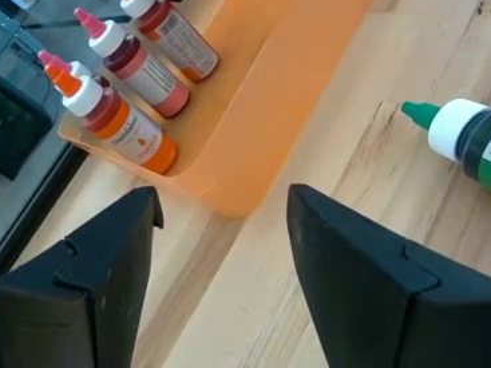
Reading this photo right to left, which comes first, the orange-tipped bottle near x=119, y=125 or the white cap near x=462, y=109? The white cap
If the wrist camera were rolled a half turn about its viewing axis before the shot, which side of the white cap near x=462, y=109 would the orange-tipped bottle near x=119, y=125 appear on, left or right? Right
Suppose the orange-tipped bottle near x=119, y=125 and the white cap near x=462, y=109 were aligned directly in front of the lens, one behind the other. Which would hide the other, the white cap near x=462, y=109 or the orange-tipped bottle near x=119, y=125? The white cap
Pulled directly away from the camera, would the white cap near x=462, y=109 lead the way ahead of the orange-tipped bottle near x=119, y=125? No
